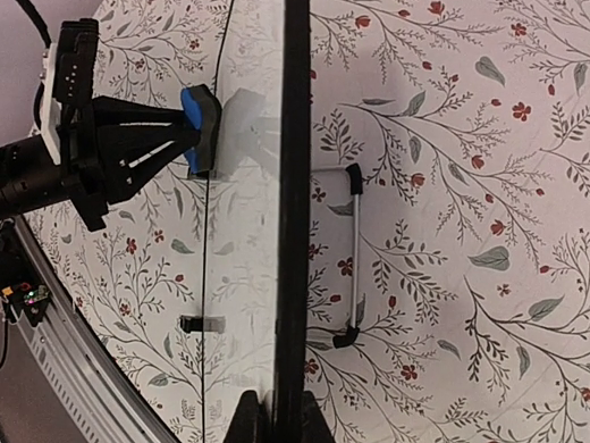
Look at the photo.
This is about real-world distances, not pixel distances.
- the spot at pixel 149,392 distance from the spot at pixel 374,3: 48.4 centimetres
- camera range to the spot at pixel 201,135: 28.3 centimetres
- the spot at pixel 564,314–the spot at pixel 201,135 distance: 32.1 centimetres
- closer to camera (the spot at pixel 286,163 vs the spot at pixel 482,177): The spot at pixel 286,163
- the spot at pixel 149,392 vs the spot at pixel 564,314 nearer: The spot at pixel 564,314
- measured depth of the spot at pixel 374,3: 33.5 centimetres
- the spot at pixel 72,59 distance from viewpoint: 18.4 centimetres
